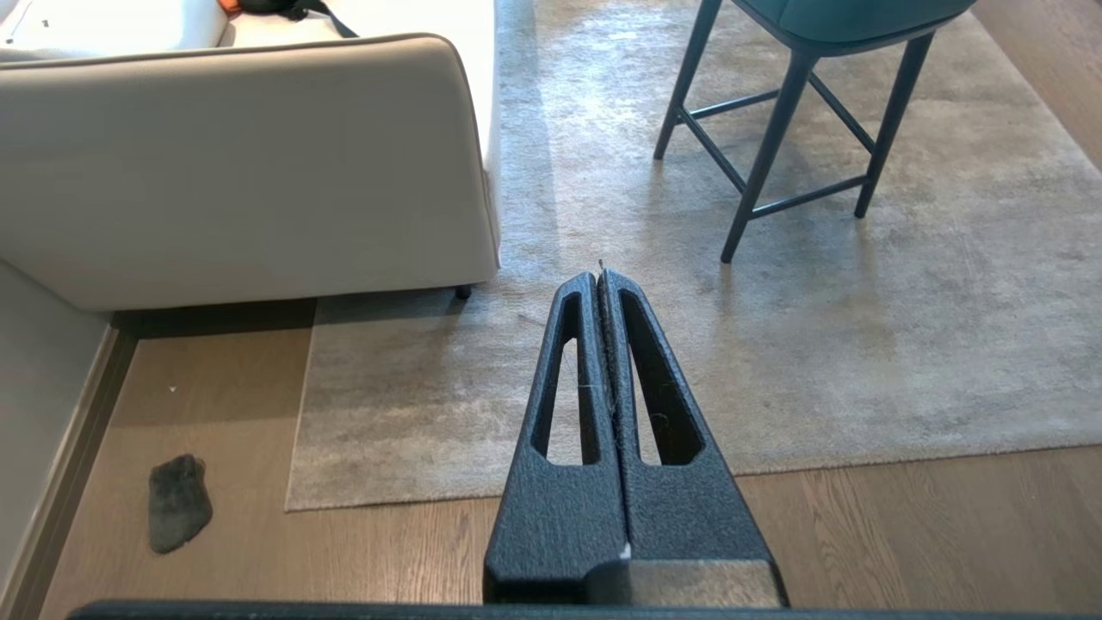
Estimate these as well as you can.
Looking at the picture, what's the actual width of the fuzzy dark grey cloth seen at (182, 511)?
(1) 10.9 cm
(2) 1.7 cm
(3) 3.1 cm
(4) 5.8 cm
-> (1)
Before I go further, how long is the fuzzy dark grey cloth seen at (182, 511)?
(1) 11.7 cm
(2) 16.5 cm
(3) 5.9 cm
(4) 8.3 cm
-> (2)
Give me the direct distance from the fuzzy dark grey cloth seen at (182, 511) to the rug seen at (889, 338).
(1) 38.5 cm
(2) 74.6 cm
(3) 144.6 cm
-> (3)
